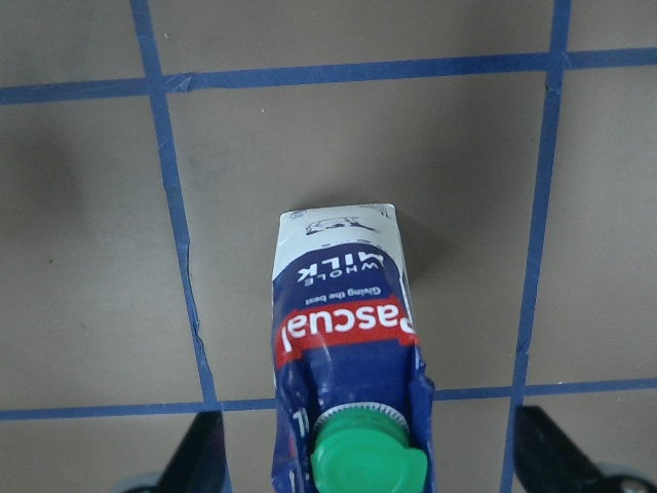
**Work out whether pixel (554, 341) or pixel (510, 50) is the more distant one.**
pixel (554, 341)

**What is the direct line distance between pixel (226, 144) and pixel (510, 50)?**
approximately 178 mm

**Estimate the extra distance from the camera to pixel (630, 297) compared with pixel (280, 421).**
approximately 180 mm

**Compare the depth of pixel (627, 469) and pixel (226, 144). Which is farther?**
pixel (627, 469)

